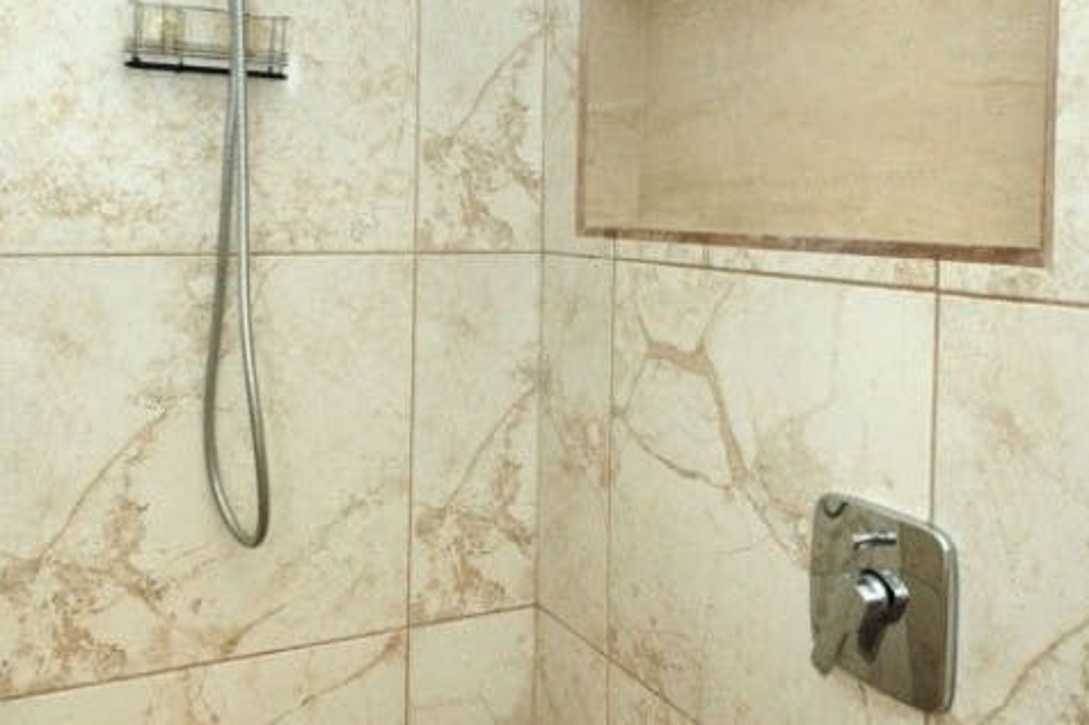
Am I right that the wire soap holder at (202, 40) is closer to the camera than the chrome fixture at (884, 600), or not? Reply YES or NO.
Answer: NO.
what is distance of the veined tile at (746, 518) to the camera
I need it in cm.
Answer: 137.0 cm.
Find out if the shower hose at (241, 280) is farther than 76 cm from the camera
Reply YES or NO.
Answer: YES.
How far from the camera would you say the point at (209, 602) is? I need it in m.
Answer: 1.567 m.
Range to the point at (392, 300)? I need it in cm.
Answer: 164.4 cm.
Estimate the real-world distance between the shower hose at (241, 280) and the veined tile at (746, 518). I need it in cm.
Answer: 57.8 cm.
